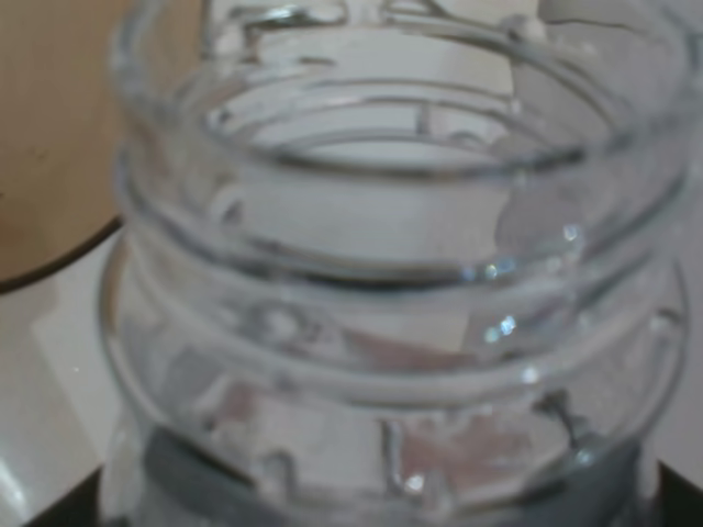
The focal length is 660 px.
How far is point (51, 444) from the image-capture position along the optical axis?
227 mm

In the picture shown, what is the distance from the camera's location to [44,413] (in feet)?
0.733

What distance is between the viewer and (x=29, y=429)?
0.220 metres

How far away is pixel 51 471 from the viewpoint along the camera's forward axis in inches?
3.59

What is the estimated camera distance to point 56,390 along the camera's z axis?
8.86 inches

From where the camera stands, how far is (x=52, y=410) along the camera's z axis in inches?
8.87

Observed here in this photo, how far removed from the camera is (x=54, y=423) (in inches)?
8.95
